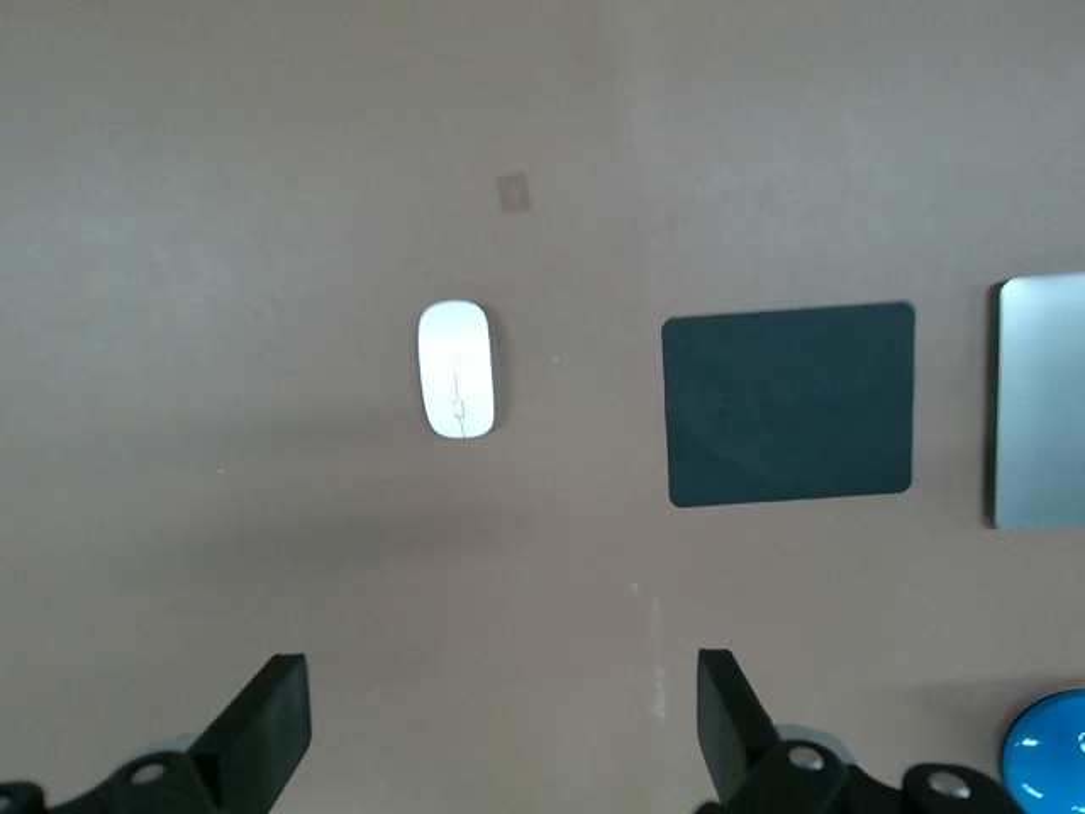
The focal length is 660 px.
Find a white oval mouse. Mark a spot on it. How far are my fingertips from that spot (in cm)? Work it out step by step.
Where the fingertips would meet: at (506, 662), depth: about 16.4 cm
White oval mouse: at (455, 372), depth: about 53.9 cm
Forward = object depth - fingertip depth = 53.9 - 16.4 = 37.5 cm
Right of the fingertips: about -6.6 cm
Down from the fingertips: about -9.7 cm
Straight-line distance = sqrt(forward^2 + right^2 + down^2) = sqrt(37.5^2 + (-6.6)^2 + (-9.7)^2) = 39.3 cm
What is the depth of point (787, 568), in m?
0.574
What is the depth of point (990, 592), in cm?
57.4
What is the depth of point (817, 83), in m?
0.503
